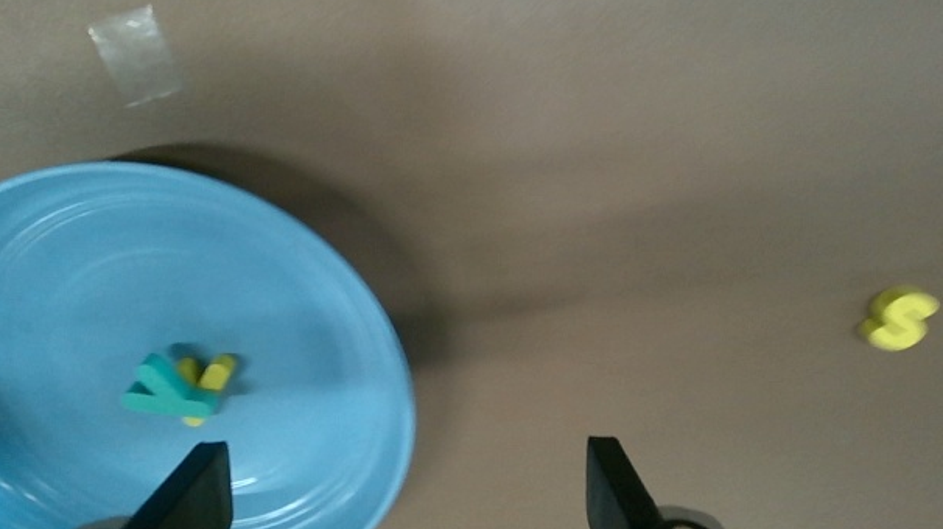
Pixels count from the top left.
How far must I push the gripper forward so the fingertips line up with the blue plate at column 72, row 263? Use centimeters.
6.9 centimeters
Give me the side offset to the blue plate at column 72, row 263, measured from the fingertips. Use centimeters.
left: 13.5 centimeters
Homework: given the wrist camera view, must the robot's hand move up or down to point directly at the blue plate at column 72, row 263?
up
